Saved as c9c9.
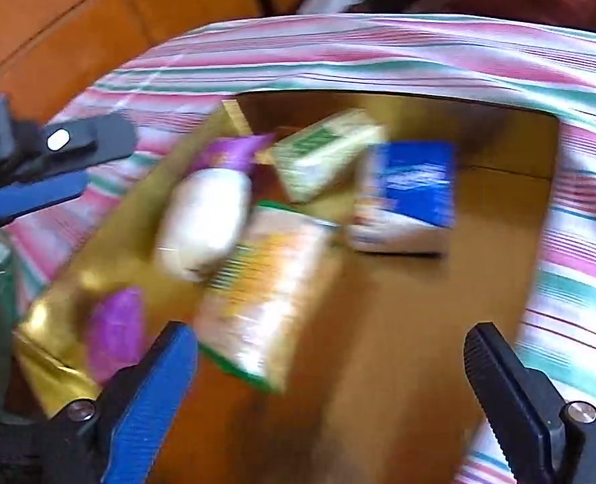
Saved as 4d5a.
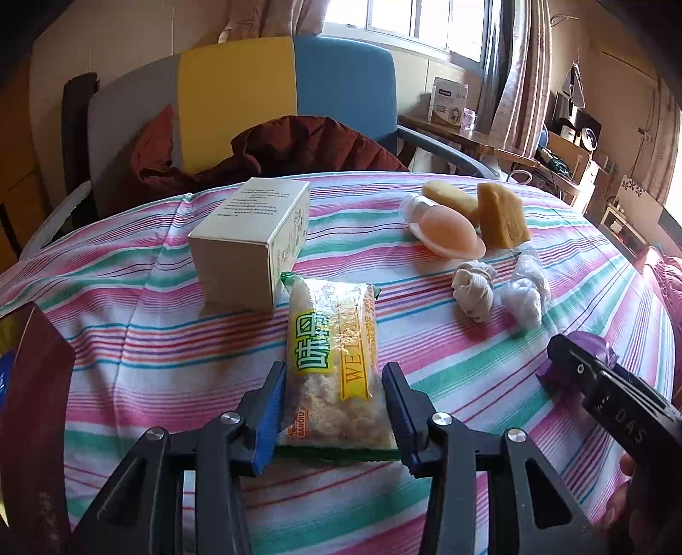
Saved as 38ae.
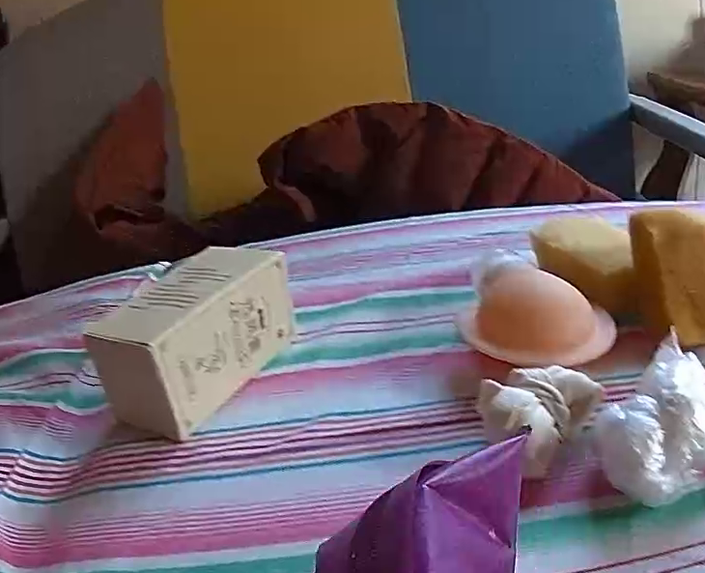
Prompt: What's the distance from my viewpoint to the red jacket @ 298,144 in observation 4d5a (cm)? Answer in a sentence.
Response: The distance between the lens and the red jacket @ 298,144 in observation 4d5a is 44.1 centimeters.

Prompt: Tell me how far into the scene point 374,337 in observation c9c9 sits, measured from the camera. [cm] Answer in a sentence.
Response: From the lens, point 374,337 in observation c9c9 is about 20.3 centimeters away.

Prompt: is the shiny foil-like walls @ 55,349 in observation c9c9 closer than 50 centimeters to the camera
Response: Yes.

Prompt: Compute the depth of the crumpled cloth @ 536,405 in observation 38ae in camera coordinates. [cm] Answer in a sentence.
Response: The distance from the camera to the crumpled cloth @ 536,405 in observation 38ae is 20.4 centimeters.

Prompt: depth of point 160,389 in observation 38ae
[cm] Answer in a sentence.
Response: Seen from the camera, point 160,389 in observation 38ae lies at a depth of 23.9 centimeters.

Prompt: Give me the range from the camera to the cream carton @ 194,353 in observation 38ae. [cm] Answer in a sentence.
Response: The camera's distance to the cream carton @ 194,353 in observation 38ae comes out to 25.1 centimeters.

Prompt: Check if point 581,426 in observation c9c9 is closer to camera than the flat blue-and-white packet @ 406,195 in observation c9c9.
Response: Yes.

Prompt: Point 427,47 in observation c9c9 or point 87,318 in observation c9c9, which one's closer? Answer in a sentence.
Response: Of point 87,318 in observation c9c9 and point 427,47 in observation c9c9, the lower depth value goes to point 87,318 in observation c9c9.

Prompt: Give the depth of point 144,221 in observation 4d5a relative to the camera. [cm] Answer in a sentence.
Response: From the lens, point 144,221 in observation 4d5a is about 23.9 centimeters away.

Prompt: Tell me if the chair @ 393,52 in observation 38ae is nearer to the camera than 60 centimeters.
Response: No.

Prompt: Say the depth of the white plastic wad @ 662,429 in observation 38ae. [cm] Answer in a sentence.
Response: The white plastic wad @ 662,429 in observation 38ae has a depth from the camera of 17.8 centimeters.

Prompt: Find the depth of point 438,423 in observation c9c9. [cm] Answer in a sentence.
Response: Measured from the camera, point 438,423 in observation c9c9 is 16.4 centimeters away.

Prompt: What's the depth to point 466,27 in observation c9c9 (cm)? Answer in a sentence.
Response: The estimated depth of point 466,27 in observation c9c9 from the camera is 36.8 centimeters.

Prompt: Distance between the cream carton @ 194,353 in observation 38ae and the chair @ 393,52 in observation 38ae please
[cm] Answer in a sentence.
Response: The distance from the cream carton @ 194,353 in observation 38ae to the chair @ 393,52 in observation 38ae is 77.5 centimeters.

